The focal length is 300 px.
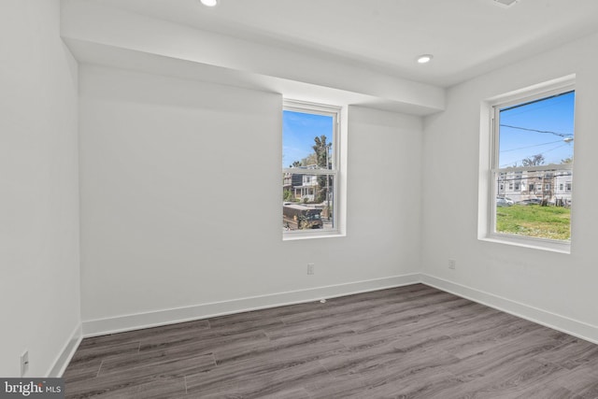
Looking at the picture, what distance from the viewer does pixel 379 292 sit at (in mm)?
3912

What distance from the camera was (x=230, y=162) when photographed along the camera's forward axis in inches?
124

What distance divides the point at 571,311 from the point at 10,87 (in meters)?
4.45

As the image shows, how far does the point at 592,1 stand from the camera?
2.19 metres

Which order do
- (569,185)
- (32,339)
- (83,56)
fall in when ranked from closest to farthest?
(32,339) < (83,56) < (569,185)

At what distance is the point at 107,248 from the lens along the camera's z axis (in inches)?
106

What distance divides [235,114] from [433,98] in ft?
8.28

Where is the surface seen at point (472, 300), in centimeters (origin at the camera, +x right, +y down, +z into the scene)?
(209, 121, 363)

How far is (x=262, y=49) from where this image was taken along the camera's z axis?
9.36ft

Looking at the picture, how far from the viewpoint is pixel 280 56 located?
2.93m

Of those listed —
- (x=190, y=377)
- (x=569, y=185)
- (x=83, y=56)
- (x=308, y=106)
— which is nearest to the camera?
(x=190, y=377)

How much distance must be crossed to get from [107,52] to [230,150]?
1285mm

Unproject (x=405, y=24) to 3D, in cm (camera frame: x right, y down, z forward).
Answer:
(89, -147, 253)

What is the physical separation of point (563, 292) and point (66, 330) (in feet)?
14.0

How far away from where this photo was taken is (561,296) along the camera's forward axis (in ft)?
9.40

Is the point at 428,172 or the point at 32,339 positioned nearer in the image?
the point at 32,339

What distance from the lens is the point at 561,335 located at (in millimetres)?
2730

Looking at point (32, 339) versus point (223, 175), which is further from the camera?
point (223, 175)

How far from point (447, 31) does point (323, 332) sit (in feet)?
9.50

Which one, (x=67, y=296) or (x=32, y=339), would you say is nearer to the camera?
(x=32, y=339)

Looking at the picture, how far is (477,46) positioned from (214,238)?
3192 millimetres

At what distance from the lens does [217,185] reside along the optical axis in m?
3.10

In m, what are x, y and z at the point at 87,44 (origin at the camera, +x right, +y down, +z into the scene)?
(-1.61, -1.18, 2.30)
